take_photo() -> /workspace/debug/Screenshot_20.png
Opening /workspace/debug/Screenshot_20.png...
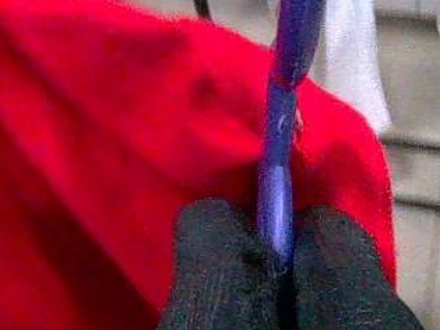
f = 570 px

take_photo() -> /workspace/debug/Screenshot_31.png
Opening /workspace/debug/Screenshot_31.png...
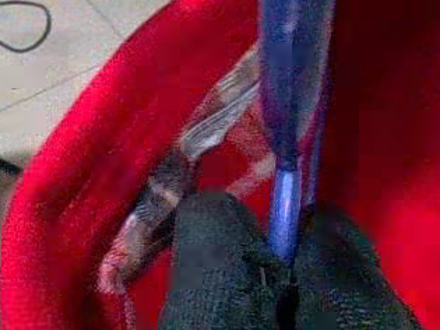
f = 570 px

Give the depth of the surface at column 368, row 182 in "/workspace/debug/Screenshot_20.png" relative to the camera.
From the look of it, the surface at column 368, row 182 in "/workspace/debug/Screenshot_20.png" is 102 millimeters from the camera.
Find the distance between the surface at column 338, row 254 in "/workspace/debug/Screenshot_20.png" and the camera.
The surface at column 338, row 254 in "/workspace/debug/Screenshot_20.png" appears at a camera distance of 75 millimeters.
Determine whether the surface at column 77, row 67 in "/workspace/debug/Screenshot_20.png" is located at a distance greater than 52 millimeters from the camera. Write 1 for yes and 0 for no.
1
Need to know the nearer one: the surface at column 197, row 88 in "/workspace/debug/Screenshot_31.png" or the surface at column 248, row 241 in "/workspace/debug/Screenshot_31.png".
In the depth comparison of the surface at column 197, row 88 in "/workspace/debug/Screenshot_31.png" and the surface at column 248, row 241 in "/workspace/debug/Screenshot_31.png", the closer one is the surface at column 248, row 241 in "/workspace/debug/Screenshot_31.png".
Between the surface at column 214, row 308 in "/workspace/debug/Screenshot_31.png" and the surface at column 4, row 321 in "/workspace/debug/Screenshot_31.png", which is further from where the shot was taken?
Measured from the camera, the farther of the surface at column 4, row 321 in "/workspace/debug/Screenshot_31.png" and the surface at column 214, row 308 in "/workspace/debug/Screenshot_31.png" is the surface at column 4, row 321 in "/workspace/debug/Screenshot_31.png".
